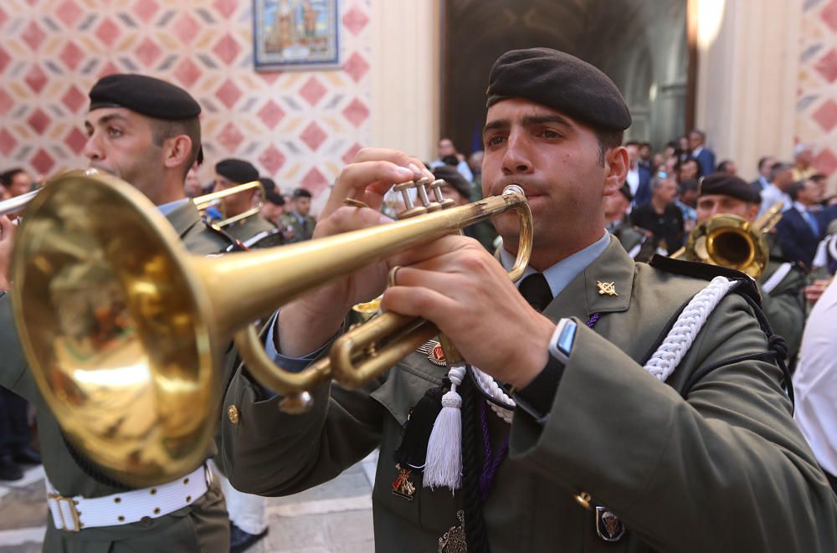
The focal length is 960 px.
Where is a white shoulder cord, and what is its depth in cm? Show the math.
Pixel: (657, 359)
Edge pixels: (489, 404), (732, 284)
Apparent span = √((732 - 489)² + (404 - 284)²) = 271 px
Actual span ≈ 28.7 cm
Distance = focal length × actual span / apparent span = 960 × 28.7 / 271 = 101.7 cm
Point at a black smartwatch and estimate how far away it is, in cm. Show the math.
Pixel: (549, 374)
Edge pixels: (530, 416), (572, 320)
Apparent span = √((572 - 530)² + (416 - 320)²) = 105 px
Actual span ≈ 9.4 cm
Distance = focal length × actual span / apparent span = 960 × 9.4 / 105 = 85.9 cm
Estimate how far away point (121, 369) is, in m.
0.881
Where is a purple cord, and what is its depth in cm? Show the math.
Pixel: (504, 448)
Edge pixels: (480, 499), (594, 313)
Apparent span = √((594 - 480)² + (499 - 313)²) = 218 px
Actual span ≈ 23.4 cm
Distance = focal length × actual span / apparent span = 960 × 23.4 / 218 = 103.0 cm
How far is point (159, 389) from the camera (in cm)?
84.4
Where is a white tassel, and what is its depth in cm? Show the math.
Pixel: (447, 439)
Edge pixels: (440, 484), (457, 366)
Apparent span = √((457 - 440)² + (484 - 366)²) = 119 px
Actual span ≈ 12.9 cm
Distance = focal length × actual span / apparent span = 960 × 12.9 / 119 = 104.1 cm
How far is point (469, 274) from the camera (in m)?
0.857
